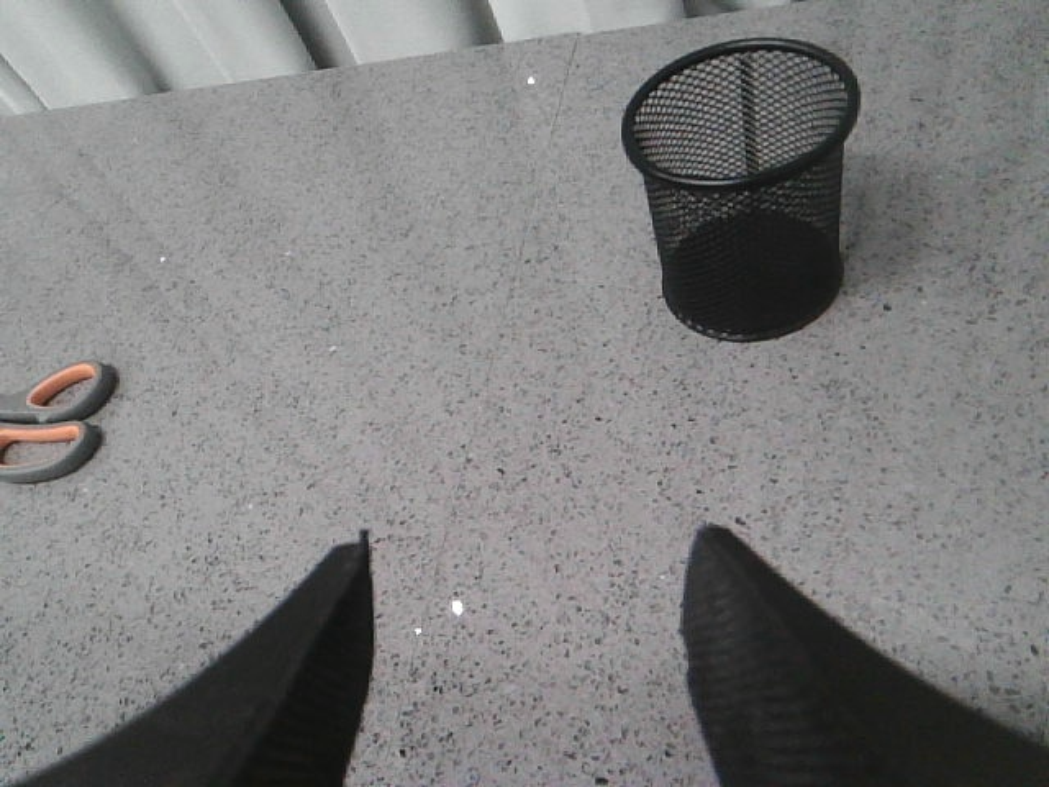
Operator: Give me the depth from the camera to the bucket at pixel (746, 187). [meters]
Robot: 0.286 m
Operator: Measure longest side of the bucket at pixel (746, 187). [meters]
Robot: 0.125 m
